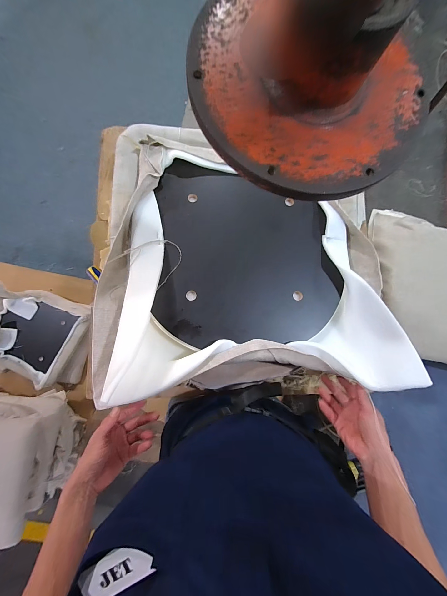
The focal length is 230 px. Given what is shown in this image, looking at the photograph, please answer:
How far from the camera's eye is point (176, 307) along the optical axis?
1.475ft

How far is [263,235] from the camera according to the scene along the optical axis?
1.704ft

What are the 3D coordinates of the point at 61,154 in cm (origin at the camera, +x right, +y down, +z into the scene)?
(-115.1, -102.0, 162.3)

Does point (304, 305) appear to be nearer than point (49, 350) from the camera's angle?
Yes

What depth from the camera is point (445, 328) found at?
837mm

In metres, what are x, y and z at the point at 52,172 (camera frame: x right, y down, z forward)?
(-1.209, -0.887, 1.618)

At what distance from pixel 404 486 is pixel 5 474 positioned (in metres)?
1.43

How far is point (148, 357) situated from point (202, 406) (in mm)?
151

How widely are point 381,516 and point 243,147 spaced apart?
1.679 feet

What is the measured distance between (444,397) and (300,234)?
0.96 meters

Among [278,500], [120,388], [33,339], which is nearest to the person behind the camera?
[278,500]

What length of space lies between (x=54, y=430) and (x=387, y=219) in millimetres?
1773

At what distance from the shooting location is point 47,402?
43.22 inches

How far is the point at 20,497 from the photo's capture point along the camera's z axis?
96.3 cm

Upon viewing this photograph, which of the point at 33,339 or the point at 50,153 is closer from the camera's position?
the point at 33,339

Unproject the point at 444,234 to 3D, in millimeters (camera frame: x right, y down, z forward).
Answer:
(820, -234, 847)

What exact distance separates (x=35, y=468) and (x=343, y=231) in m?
1.51

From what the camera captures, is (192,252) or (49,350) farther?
(49,350)

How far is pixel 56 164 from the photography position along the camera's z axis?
63.95 inches

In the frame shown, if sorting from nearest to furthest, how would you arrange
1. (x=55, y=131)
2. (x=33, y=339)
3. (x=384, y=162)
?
(x=384, y=162) → (x=33, y=339) → (x=55, y=131)

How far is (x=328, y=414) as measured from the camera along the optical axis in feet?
1.48

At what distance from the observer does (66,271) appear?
65.54 inches

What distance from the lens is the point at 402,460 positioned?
0.89m
